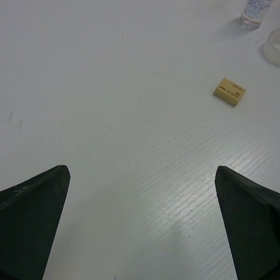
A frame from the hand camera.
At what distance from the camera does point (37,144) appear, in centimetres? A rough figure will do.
28
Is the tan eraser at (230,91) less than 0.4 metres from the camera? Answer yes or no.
Yes
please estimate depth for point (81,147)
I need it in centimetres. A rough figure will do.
28
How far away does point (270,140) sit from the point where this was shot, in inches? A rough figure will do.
11
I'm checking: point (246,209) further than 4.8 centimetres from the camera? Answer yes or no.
Yes
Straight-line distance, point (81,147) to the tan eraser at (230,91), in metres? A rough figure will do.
0.19
